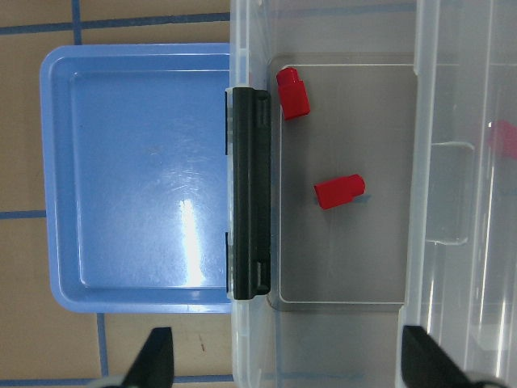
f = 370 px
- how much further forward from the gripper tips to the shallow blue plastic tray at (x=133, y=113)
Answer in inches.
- 13.2 inches
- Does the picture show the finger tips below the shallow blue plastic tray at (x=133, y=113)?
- yes
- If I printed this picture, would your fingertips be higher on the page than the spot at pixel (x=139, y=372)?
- yes
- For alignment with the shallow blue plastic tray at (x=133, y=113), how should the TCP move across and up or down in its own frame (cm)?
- left 17.6 centimetres; up 12.8 centimetres
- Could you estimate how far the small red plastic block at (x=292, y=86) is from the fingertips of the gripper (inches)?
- 13.1 inches
